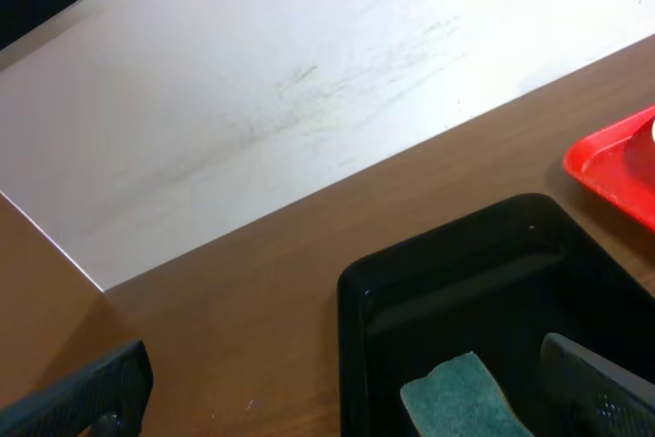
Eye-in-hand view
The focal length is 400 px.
Operator: In a left-right flipped copy of this image, is the gripper to the right or left of the sponge?
Robot: right
Operator: From the camera's view, to sweep the sponge away from the gripper, do you sweep to the right?
Robot: yes
